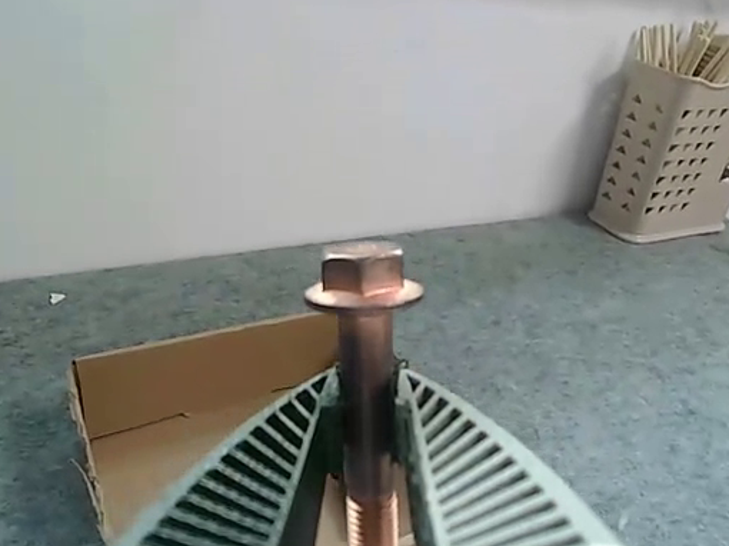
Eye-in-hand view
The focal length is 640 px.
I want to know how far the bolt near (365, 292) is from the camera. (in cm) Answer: Roughly 11.3 cm
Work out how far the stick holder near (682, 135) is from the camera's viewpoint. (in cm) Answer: Roughly 57.3 cm
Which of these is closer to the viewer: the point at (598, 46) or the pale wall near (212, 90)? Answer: The pale wall near (212, 90)
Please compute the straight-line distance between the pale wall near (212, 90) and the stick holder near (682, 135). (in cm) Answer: Roughly 40.7 cm
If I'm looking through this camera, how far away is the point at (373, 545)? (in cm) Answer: Roughly 12.3 cm
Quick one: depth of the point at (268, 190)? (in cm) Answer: Roughly 50.3 cm
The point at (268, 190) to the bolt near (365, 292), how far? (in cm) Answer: Roughly 40.3 cm
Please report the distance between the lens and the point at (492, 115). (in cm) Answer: Roughly 56.2 cm
